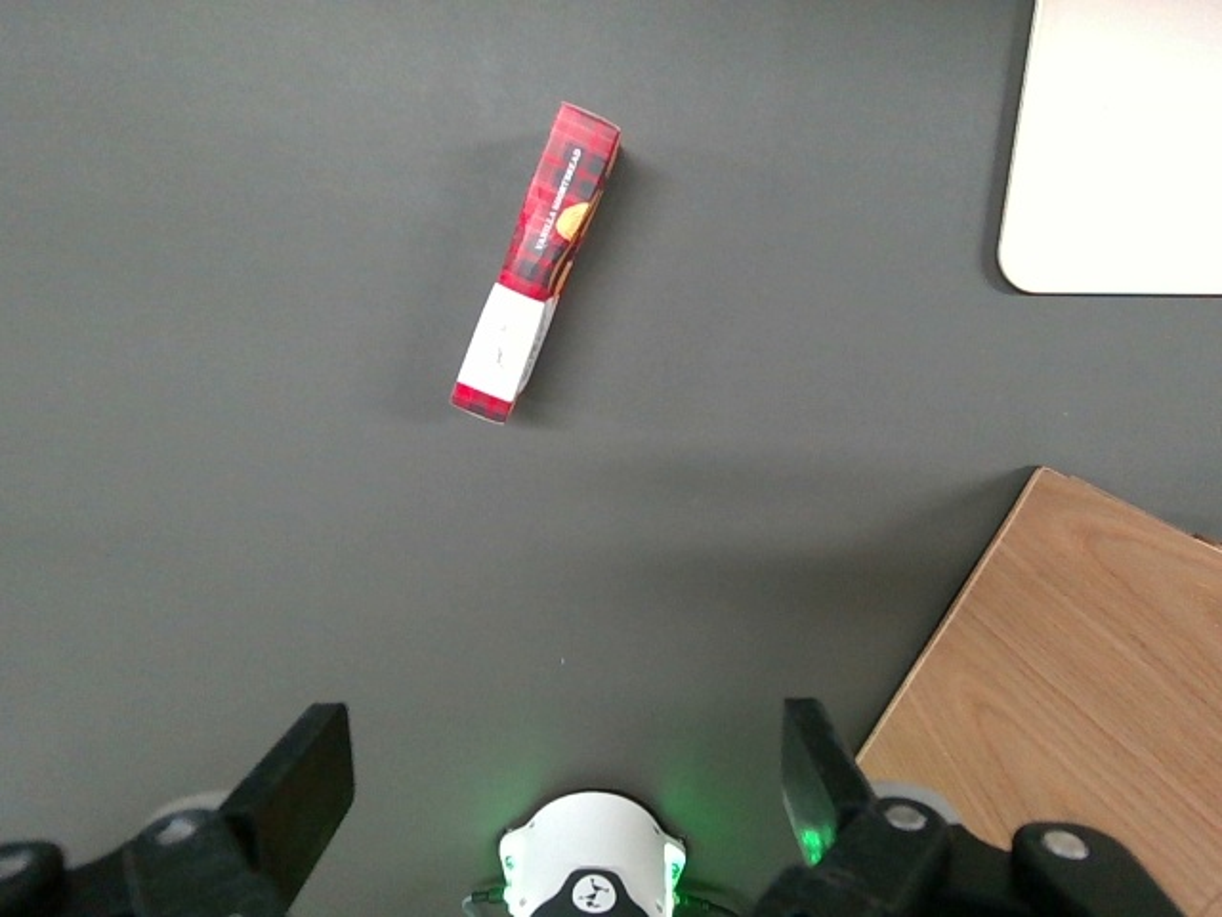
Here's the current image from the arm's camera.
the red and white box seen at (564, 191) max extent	8 inches
